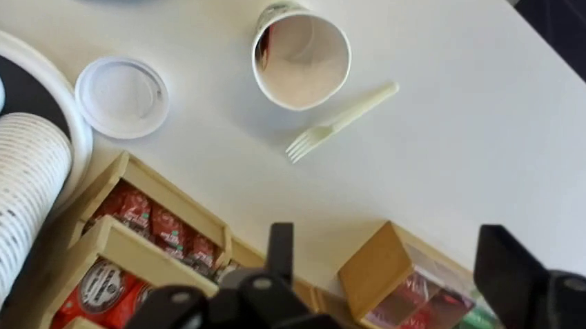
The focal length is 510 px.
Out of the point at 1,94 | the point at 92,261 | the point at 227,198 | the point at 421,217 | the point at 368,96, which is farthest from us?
the point at 421,217

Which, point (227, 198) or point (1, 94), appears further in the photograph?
point (227, 198)

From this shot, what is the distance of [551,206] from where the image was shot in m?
0.715

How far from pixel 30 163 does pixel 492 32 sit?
1.632 ft

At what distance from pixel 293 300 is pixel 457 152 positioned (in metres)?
0.575

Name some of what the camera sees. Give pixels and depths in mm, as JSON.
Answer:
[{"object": "fork", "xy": [342, 122], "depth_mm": 591}]

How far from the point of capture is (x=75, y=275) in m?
0.430

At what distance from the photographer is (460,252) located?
73.3cm

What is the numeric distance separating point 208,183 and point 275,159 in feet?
0.287

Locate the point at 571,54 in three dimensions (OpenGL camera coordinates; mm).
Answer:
(834, 330, -1546)

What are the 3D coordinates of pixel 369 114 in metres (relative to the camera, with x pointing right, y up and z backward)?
(0.090, 0.059, -0.601)

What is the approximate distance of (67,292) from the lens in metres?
0.429

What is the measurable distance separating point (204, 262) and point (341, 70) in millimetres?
265

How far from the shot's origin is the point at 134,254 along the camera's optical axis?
1.540 feet

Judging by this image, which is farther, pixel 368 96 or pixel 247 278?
pixel 368 96

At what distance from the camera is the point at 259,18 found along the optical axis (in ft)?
1.722

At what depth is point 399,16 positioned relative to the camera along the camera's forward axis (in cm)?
54.9

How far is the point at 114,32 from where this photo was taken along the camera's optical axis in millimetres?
517
